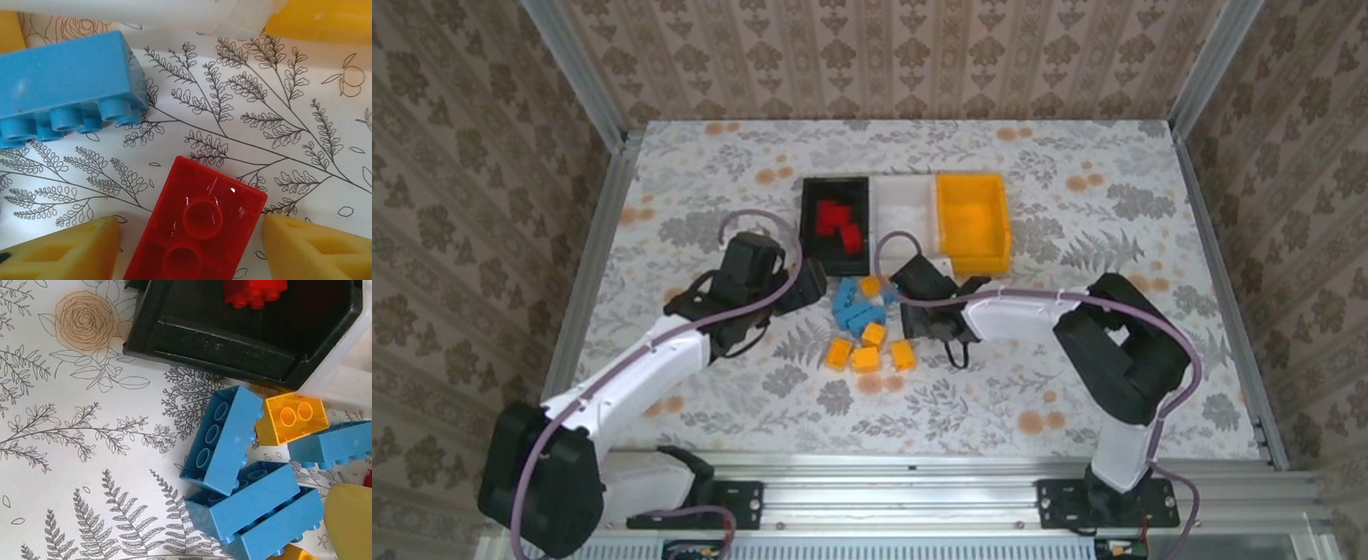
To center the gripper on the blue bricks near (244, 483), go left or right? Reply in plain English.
The blue bricks near (244, 483) lies to the gripper's right.
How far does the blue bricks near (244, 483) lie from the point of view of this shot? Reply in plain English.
The camera is separated from the blue bricks near (244, 483) by 0.211 m.
